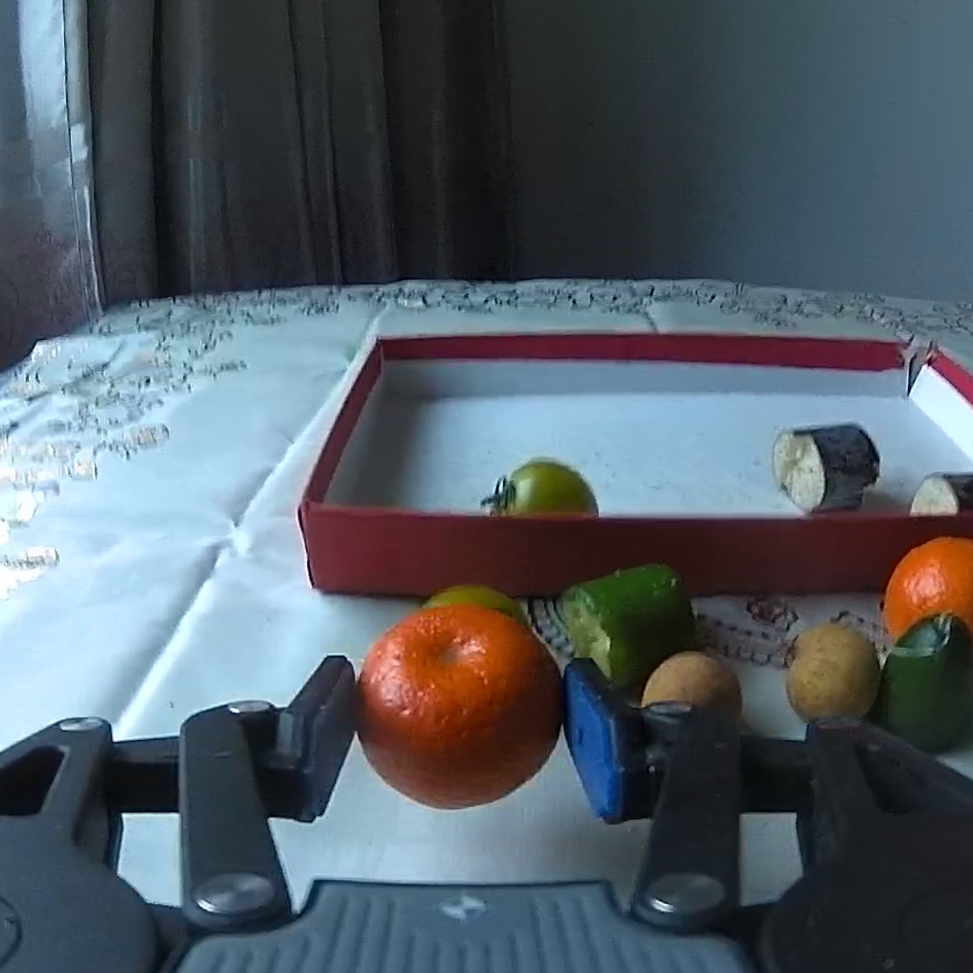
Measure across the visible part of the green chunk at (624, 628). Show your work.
Actual size ≈ 3.6 cm
Endpoints: (575, 651), (689, 600)
Size in pixels = √((689 - 575)² + (651 - 600)²) = 125 px
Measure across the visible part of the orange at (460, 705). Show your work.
Actual size ≈ 3.7 cm
Endpoints: (459, 604), (462, 807)
Size in pixels = √((462 - 459)² + (807 - 604)²) = 203 px
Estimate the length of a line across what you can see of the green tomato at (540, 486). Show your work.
Actual size ≈ 3.1 cm
Endpoints: (495, 487), (587, 485)
Size in pixels = √((587 - 495)² + (487 - 485)²) = 92 px
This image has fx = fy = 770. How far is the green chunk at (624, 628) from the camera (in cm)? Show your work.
Depth = focal length · actual size / size in pixels = 770 · 3.6 / 125 = 22.2 cm
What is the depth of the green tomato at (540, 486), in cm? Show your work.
Depth = focal length · actual size / size in pixels = 770 · 3.1 / 92 = 25.9 cm
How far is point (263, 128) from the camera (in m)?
0.80
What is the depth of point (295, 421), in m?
0.40
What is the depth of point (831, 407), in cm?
38.6
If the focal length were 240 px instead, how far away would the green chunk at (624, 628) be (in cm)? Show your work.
Depth = focal length · actual size / size in pixels = 240 · 3.6 / 125 = 6.9 cm
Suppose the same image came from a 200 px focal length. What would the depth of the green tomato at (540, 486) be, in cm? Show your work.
Depth = focal length · actual size / size in pixels = 200 · 3.1 / 92 = 6.7 cm
